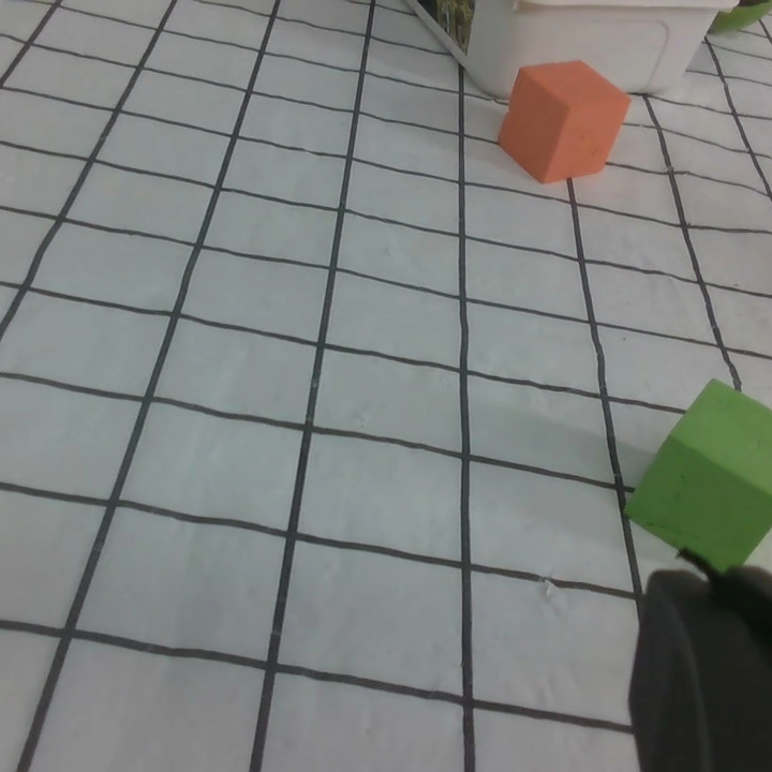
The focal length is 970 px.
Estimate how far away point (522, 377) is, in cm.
32.2
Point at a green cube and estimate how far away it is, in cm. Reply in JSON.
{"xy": [737, 454], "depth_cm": 26.2}
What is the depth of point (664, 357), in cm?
34.4
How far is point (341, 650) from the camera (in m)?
0.24
